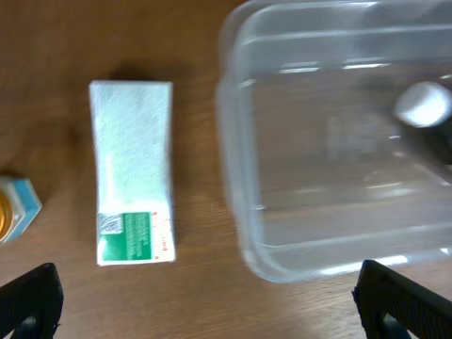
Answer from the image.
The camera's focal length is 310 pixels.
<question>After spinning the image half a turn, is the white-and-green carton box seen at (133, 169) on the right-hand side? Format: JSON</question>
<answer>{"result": "yes"}</answer>
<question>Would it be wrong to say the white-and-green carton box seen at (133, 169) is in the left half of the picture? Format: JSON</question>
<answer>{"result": "no"}</answer>
